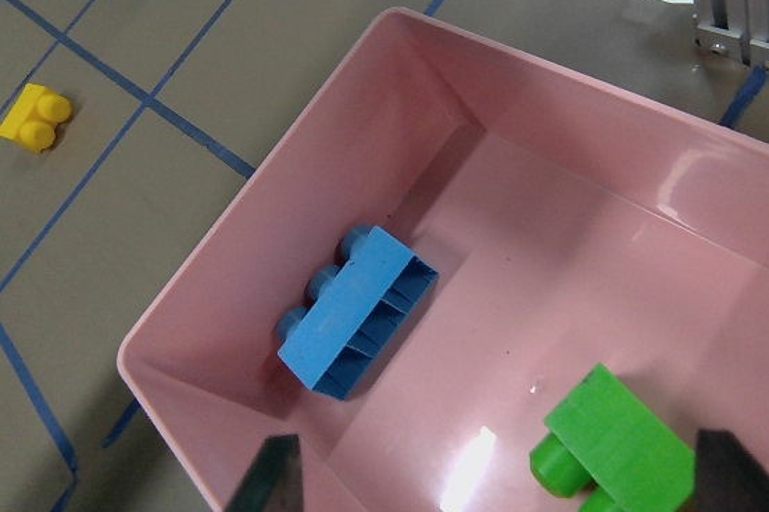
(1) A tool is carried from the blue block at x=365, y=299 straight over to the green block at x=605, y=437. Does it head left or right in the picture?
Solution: right
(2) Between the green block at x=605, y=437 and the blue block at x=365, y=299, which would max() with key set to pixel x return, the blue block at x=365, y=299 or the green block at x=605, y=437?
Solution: the green block
